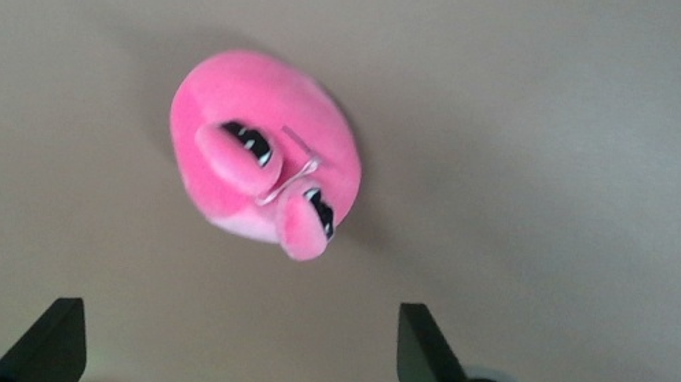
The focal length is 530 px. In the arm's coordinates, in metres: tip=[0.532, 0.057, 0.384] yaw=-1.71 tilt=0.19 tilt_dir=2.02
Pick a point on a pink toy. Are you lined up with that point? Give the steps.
Pink toy: at (263, 141)
Spot straight below the gripper: (314, 148)
Gap right in the image ≈ -0.032 m
Gap up in the image ≈ 0.015 m
Image right, in the arm's axes = (cos(yaw), sin(yaw)) = (cos(-1.71), sin(-1.71)) = (-0.139, -0.990)
Image up, in the arm's axes = (-sin(yaw), cos(yaw)) = (0.990, -0.139)
Move = gap right * image right + gap up * image up = -0.032 * (-0.139, -0.990) + 0.015 * (0.990, -0.139) = (0.019, 0.030) m
Goal = tip + move = (0.532, 0.057) + (0.019, 0.030) = (0.551, 0.087) m
Distance to move = sqrt(0.019^2 + 0.030^2) = 0.036 m
Lined up (within 0.02 m)? 0.036 >= 0.02, so no
